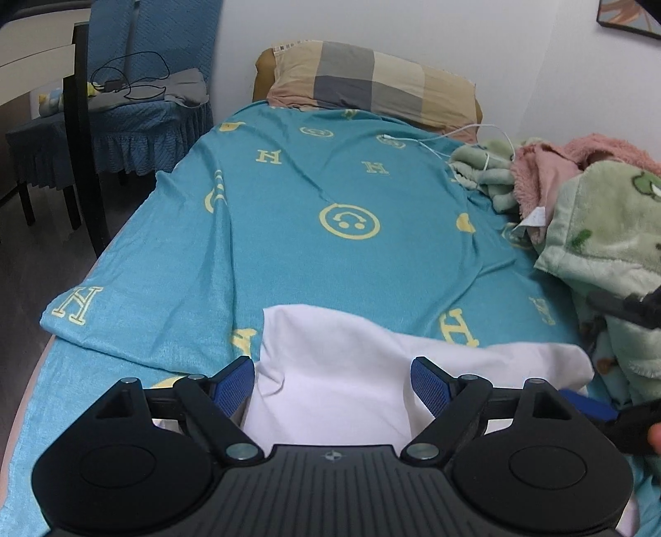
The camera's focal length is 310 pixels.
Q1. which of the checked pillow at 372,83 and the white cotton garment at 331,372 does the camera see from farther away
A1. the checked pillow

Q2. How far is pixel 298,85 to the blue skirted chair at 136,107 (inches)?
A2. about 19.0 in

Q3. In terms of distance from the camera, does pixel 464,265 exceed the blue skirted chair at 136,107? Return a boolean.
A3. false

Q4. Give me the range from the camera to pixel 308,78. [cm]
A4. about 76.1 cm

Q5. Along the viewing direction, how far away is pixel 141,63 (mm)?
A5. about 770 mm

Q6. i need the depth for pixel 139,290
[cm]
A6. about 23.0 cm

